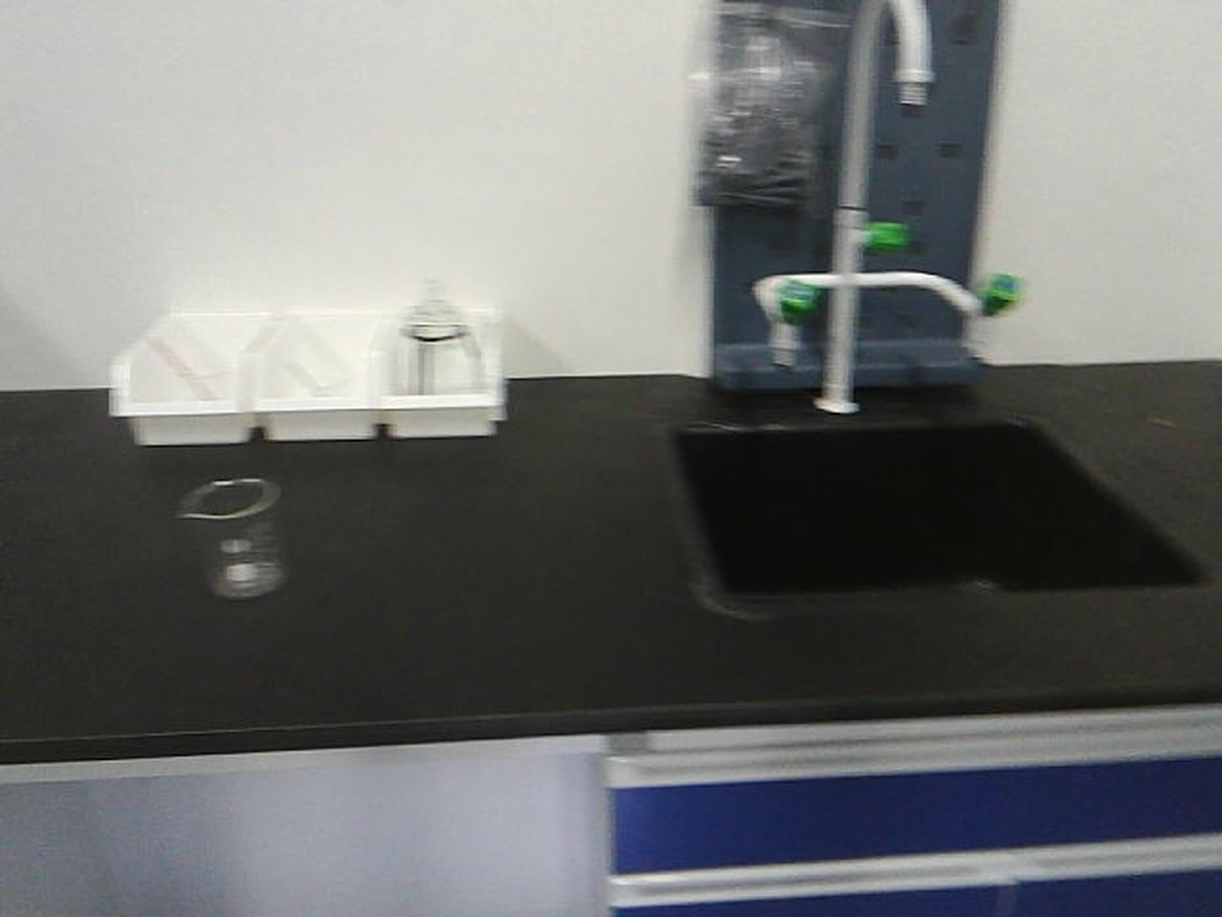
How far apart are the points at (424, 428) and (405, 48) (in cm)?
51.0
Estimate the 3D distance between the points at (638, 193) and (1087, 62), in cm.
66.6
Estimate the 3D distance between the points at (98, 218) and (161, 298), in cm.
13.2
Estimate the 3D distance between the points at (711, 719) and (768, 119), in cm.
81.9
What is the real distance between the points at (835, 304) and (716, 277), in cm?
18.9
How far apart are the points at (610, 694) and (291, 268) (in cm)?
87.5
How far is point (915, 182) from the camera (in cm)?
137.4
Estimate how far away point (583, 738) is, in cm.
83.6
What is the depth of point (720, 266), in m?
1.381
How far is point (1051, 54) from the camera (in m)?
1.339
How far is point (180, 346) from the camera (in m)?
1.381
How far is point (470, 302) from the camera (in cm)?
139.4
